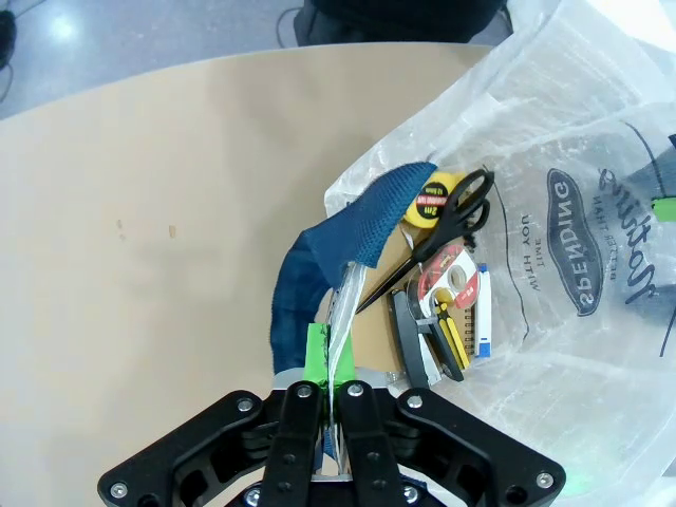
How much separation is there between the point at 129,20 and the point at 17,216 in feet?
3.857

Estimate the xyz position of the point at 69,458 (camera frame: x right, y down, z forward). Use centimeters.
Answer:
(-30.6, 22.8, 31.5)

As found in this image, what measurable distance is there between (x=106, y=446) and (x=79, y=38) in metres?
1.416

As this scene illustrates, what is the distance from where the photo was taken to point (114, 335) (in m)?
0.341

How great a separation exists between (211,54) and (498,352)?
4.102ft

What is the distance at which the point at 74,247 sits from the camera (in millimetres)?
336

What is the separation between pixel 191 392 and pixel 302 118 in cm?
31.1

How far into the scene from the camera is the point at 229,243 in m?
0.372

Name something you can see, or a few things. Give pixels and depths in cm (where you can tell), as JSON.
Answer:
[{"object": "navy strap", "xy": [318, 259]}, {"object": "red-carded tape roll", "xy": [451, 277], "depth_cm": 35.9}, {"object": "black stapler", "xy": [414, 342], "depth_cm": 35.3}, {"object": "round yellow tape measure", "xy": [432, 196]}]

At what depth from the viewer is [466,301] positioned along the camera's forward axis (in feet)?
1.189

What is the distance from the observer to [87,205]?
342mm

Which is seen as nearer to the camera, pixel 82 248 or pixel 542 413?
pixel 542 413

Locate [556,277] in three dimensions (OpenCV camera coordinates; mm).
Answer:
(193, 16, 301)

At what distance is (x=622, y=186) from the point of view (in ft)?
0.707

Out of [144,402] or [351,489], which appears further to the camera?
[144,402]

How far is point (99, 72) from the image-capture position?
3.415 feet

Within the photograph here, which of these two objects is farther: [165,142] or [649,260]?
[165,142]

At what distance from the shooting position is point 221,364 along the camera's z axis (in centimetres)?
36.4
